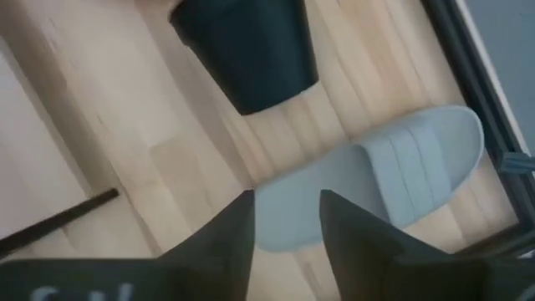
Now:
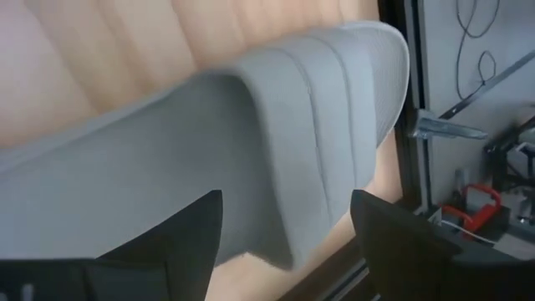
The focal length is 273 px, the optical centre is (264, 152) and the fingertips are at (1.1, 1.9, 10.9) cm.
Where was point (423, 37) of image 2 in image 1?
[502, 113]
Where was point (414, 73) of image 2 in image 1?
[496, 132]
